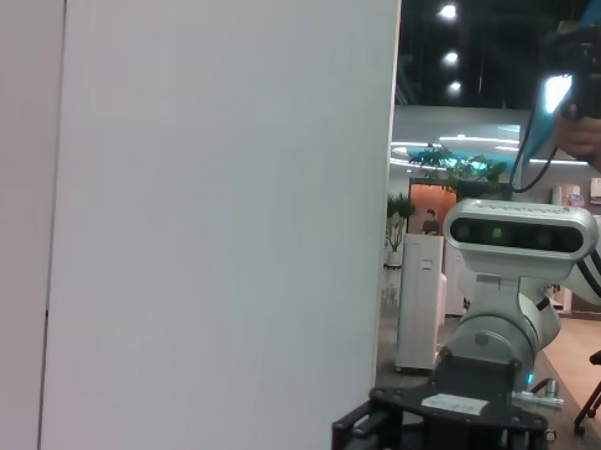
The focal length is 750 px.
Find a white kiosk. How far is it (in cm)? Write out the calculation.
Pixel: (418, 303)
Edge pixels: (417, 371), (427, 235)
Size in the image = sqrt((427 - 417)^2 + (371 - 235)^2) = 136 px
True size ≈ 76.9 cm
Distance from the camera = focal length * true size / size in the image = 750 * 76.9 / 136 = 424.1 cm
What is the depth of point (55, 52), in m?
0.846
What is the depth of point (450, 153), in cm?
625.4
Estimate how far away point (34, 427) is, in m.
0.883
